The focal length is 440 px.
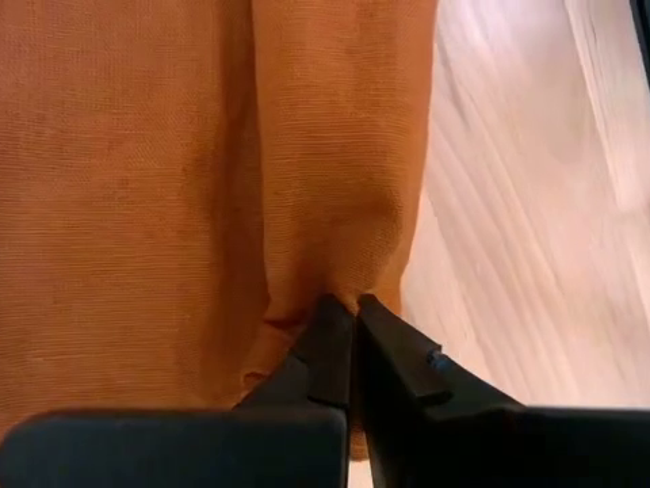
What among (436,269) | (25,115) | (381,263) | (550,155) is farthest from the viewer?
(550,155)

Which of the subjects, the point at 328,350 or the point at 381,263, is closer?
the point at 328,350

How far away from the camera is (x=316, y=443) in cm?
3.5

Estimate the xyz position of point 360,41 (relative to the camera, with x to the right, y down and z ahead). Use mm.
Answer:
(9, -50, 109)

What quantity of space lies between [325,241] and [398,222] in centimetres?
2.0

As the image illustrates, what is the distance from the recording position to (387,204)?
0.111 metres

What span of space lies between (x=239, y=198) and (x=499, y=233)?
0.308 ft

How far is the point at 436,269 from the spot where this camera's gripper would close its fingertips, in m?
0.044

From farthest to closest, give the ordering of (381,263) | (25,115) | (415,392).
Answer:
1. (381,263)
2. (25,115)
3. (415,392)

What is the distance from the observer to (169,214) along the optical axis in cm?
10.2

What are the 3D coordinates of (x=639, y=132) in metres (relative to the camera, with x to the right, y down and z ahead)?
(0.140, -0.050, 0.198)

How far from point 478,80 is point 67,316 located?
0.463 feet

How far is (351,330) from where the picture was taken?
85 mm

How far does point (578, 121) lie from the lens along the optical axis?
177 millimetres

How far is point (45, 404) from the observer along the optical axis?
9.0 cm

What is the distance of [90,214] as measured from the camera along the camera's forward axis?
9.4cm

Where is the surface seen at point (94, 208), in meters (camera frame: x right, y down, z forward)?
(-0.051, -0.008, 0.094)

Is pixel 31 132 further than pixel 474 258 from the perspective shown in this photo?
No

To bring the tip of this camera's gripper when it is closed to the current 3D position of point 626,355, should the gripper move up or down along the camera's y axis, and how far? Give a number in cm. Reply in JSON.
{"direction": "down", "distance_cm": 2.9}

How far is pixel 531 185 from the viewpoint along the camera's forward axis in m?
0.163

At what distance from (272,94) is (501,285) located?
10.3 centimetres

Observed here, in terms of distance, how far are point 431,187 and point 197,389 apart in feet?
0.297

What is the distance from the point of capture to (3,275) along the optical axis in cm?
8.6

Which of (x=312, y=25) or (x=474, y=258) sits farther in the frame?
(x=474, y=258)

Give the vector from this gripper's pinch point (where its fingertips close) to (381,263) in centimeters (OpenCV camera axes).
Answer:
(0.7, -1.5, 0.1)

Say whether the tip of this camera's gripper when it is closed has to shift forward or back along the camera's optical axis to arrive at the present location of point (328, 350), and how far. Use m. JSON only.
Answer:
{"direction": "back", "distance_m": 0.034}

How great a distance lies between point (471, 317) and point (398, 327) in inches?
2.84
